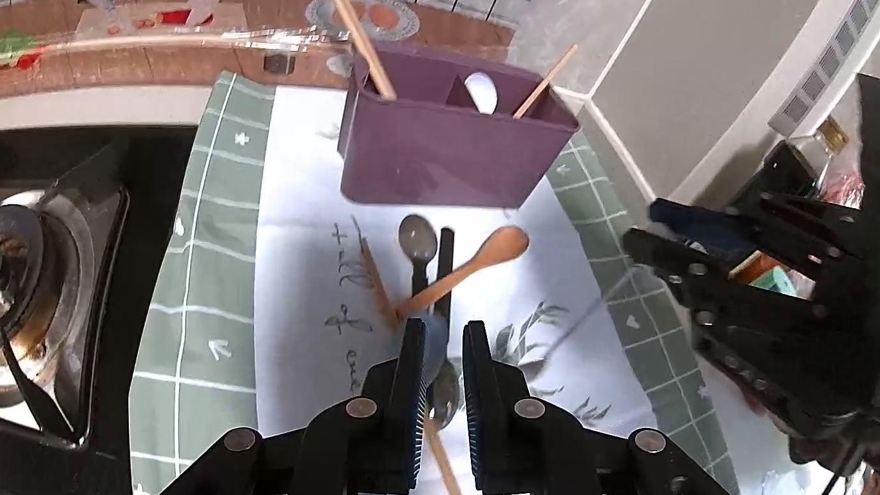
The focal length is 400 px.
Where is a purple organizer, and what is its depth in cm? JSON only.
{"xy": [453, 156], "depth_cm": 30.3}
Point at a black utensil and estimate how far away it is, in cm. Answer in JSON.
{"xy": [446, 260], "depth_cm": 31.5}
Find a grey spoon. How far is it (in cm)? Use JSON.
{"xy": [418, 240], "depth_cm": 31.8}
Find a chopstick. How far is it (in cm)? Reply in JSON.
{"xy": [457, 492], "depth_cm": 20.2}
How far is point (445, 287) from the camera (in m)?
0.292
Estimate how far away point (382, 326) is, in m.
0.263
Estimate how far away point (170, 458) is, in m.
0.147
